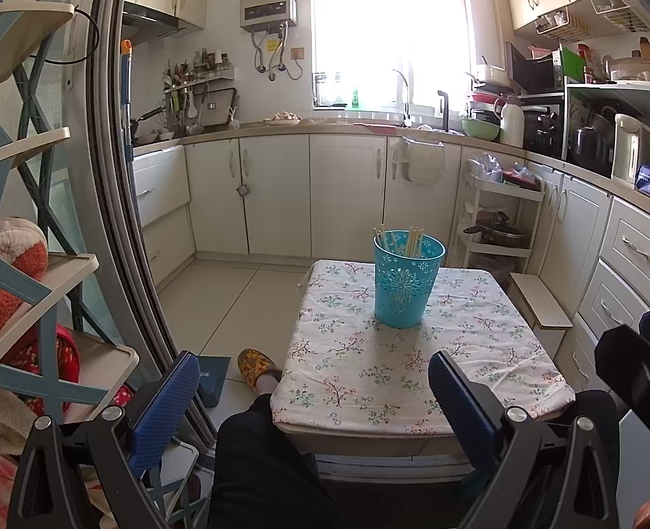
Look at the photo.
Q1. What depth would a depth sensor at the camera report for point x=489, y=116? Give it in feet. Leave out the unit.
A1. 4.0

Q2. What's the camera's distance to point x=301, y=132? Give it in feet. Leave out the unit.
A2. 4.2

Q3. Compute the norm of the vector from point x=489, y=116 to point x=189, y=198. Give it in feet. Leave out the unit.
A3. 5.8

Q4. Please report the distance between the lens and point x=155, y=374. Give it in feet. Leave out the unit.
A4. 1.6

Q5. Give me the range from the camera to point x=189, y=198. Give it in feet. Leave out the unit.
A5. 4.9

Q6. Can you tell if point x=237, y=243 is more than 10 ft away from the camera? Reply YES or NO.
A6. NO

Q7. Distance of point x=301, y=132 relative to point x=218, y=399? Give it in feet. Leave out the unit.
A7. 3.9

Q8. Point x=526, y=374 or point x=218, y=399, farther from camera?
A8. point x=218, y=399

